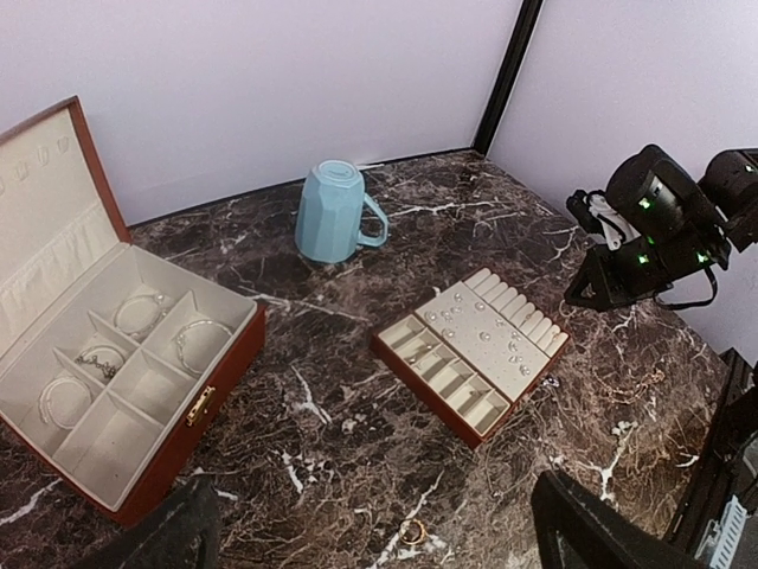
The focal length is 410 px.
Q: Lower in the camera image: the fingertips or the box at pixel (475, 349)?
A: The fingertips
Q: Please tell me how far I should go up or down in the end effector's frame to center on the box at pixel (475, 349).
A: 14.9 centimetres down
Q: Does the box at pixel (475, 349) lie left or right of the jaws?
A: Right
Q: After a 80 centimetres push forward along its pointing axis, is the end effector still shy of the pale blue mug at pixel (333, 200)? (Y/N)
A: N
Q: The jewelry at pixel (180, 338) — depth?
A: 38.3 centimetres
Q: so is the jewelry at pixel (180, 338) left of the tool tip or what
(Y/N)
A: Y
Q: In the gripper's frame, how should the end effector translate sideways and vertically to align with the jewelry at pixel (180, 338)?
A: 19.6 centimetres left, 11.7 centimetres down
